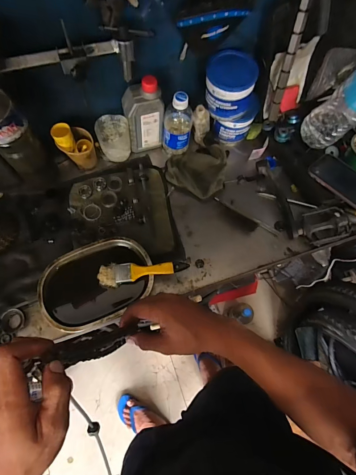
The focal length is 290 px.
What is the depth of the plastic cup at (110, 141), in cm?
66.2
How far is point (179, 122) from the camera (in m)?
0.629
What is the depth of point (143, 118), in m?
0.612
